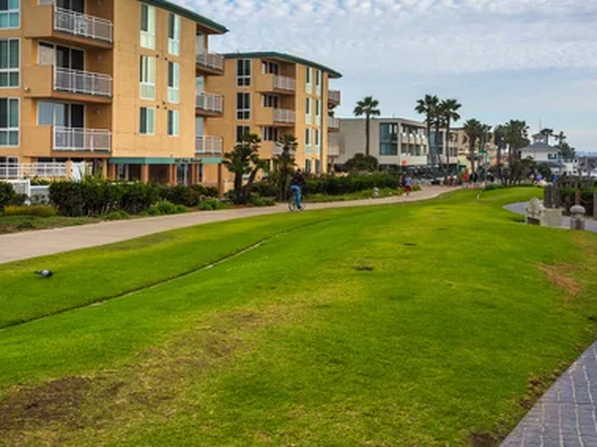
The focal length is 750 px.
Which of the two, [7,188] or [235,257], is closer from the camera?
[235,257]

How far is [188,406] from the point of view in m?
6.31

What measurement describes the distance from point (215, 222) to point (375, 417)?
21.3 m

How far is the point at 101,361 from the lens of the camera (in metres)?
7.59

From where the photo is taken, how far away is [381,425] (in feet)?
19.9

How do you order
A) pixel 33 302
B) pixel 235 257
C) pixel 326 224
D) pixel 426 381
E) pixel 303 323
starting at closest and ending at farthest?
pixel 426 381
pixel 303 323
pixel 33 302
pixel 235 257
pixel 326 224

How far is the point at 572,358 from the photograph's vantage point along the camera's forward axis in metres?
8.75

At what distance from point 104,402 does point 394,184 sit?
62583 millimetres

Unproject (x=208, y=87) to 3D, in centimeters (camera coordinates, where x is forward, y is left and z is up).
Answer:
(6299, 759, 1154)

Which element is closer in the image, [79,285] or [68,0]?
[79,285]

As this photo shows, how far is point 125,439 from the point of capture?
5.67 m

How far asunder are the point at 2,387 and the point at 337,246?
10.1m

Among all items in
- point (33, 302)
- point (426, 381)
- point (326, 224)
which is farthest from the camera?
point (326, 224)

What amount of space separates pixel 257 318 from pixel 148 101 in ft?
107

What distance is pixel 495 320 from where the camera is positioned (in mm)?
9673

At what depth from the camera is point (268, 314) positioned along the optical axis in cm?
949

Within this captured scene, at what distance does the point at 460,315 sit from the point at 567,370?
1.77 metres

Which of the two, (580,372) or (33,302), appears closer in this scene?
(580,372)

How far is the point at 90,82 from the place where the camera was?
3557 centimetres

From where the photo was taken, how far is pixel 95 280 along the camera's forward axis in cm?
1384

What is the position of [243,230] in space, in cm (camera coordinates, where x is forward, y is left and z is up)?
(2396, 176, -22)

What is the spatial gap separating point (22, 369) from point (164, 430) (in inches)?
91.4

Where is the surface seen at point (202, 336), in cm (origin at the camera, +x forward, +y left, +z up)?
(842, 107, -125)
